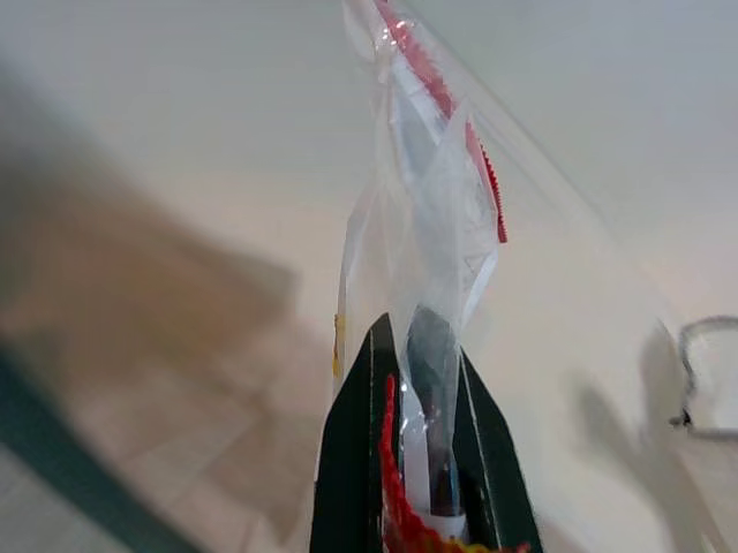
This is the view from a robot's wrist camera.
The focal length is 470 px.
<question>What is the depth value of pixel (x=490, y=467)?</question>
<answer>6.9 centimeters, roughly.</answer>
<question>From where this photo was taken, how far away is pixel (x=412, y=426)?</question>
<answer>Close to 7.4 centimeters.</answer>
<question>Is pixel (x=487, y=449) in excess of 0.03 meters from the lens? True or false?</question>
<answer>true</answer>
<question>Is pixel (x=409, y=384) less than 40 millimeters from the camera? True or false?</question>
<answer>false</answer>
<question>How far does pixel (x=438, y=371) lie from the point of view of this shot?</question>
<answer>The camera is 7.9 centimeters from pixel (x=438, y=371).</answer>
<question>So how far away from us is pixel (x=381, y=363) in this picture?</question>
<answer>8.0 centimeters.</answer>
